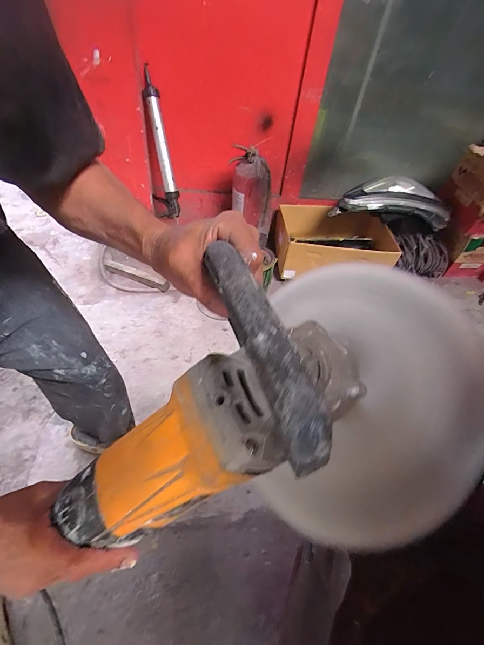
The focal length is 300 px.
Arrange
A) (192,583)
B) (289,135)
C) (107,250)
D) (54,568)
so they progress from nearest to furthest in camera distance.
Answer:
(54,568)
(192,583)
(289,135)
(107,250)

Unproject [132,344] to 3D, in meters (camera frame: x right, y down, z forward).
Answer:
(-0.428, 0.088, 1.188)

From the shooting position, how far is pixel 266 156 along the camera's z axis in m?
1.360

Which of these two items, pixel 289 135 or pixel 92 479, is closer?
pixel 92 479

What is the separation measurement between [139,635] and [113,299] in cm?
111.9

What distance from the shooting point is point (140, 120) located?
113.4 centimetres

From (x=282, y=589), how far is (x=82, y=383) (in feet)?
2.271

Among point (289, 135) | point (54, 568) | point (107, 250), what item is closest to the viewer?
point (54, 568)

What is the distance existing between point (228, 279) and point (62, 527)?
0.259 metres

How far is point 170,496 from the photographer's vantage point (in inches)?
8.77

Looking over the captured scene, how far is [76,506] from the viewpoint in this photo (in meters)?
0.255

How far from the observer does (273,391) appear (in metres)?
0.134

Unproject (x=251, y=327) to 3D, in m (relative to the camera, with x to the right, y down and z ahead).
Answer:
(0.005, 0.002, 0.151)

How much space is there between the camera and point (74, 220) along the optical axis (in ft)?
1.077

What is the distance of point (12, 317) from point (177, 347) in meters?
0.738

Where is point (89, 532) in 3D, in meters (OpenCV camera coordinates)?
(-0.122, 0.169, 0.244)

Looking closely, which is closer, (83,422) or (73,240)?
(83,422)

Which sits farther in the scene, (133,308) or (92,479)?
(133,308)

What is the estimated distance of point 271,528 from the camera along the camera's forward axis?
2.749ft

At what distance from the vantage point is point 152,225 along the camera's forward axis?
285mm

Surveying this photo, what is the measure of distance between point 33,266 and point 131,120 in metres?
0.906

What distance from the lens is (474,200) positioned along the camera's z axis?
1.316m

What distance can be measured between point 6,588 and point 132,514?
12.7 centimetres
